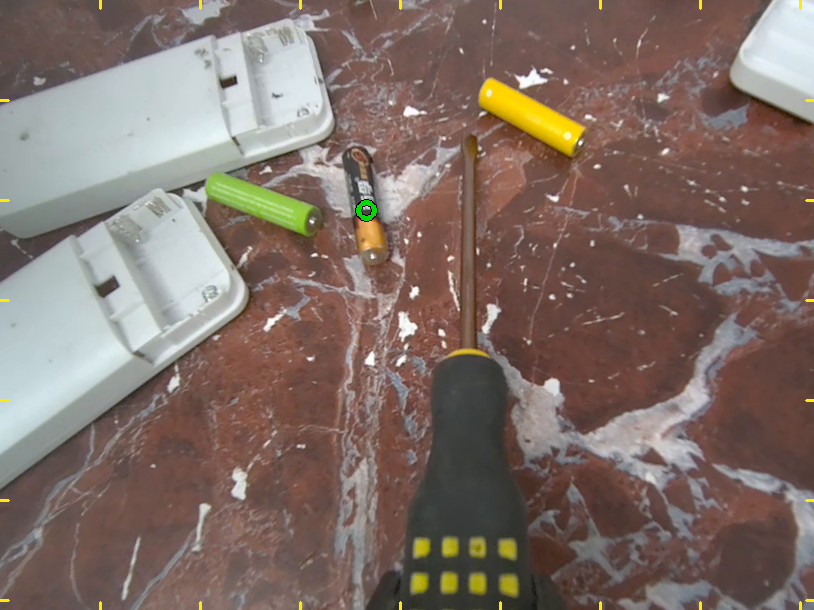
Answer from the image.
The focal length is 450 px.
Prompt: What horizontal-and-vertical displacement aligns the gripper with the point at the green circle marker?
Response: left: 1.2 inches and up: 2.2 inches

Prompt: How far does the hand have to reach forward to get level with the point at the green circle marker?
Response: ~3.8 inches

